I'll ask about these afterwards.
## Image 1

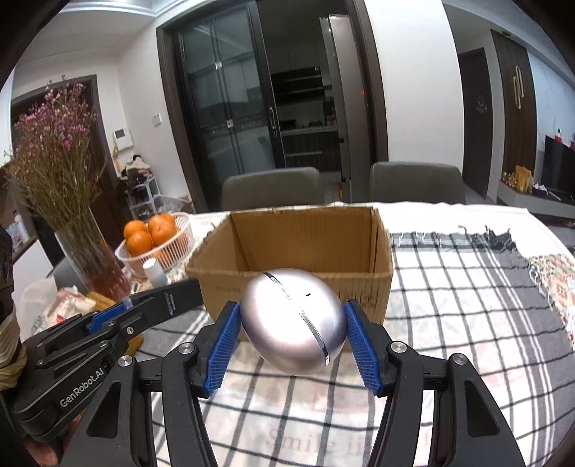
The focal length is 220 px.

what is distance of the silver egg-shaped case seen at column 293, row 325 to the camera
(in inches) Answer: 3.8 inches
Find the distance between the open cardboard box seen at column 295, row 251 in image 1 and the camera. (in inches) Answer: 14.5 inches
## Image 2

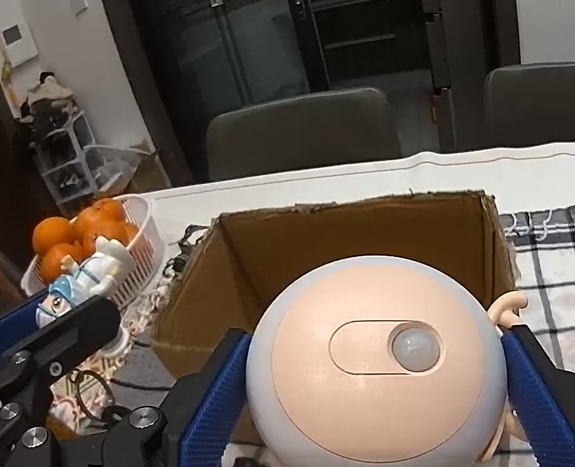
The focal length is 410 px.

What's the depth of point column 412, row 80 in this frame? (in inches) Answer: 117.6 inches
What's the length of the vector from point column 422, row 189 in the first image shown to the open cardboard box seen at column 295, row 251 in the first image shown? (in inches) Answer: 21.6 inches
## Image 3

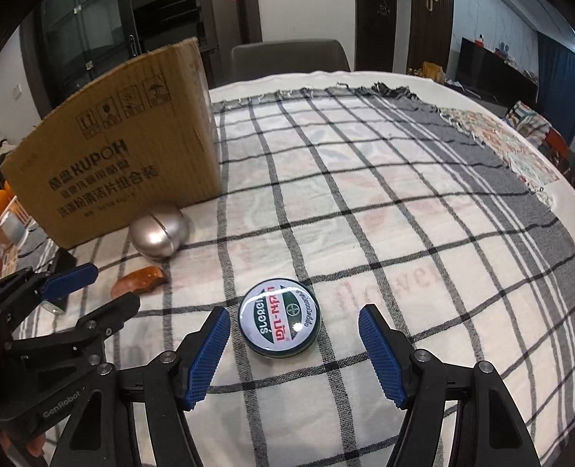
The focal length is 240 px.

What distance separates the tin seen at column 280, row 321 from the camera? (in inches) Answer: 4.9 inches
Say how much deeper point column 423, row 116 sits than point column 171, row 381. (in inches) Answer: 11.2 inches
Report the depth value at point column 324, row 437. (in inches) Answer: 3.7 inches
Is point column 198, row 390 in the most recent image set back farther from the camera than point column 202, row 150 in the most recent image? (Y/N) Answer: N
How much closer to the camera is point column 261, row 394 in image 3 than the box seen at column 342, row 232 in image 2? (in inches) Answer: 8.7 inches
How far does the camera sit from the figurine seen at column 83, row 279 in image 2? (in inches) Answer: 5.8 inches
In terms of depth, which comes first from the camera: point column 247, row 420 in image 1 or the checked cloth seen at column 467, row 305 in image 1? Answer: point column 247, row 420 in image 1
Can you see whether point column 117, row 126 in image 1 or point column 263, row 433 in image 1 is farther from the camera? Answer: point column 117, row 126 in image 1
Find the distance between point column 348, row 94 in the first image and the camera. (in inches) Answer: 49.5 inches
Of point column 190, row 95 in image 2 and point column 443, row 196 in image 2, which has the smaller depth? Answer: point column 443, row 196 in image 2
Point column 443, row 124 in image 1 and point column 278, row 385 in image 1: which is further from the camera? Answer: point column 443, row 124 in image 1
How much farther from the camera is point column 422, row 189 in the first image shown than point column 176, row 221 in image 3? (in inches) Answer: 18.0 inches
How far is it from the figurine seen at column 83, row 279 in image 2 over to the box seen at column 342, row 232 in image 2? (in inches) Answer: 8.8 inches
